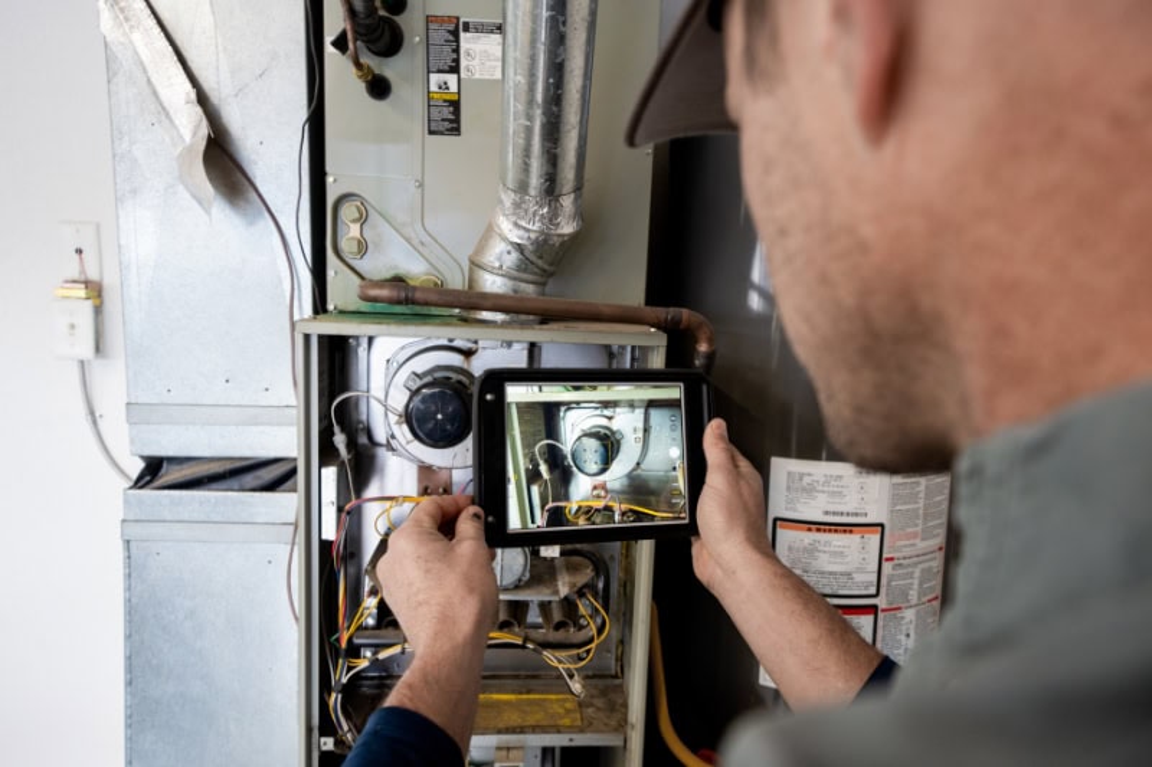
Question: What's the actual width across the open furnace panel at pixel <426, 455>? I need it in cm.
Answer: 45.3

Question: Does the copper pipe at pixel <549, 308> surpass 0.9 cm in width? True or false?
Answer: true

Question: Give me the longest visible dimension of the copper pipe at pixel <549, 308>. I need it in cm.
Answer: 38.1

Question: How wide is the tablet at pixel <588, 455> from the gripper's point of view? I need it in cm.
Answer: 22.7

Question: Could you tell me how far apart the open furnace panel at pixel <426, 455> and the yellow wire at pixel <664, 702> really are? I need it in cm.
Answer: 44.8

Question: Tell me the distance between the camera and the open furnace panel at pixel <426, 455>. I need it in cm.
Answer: 91.4

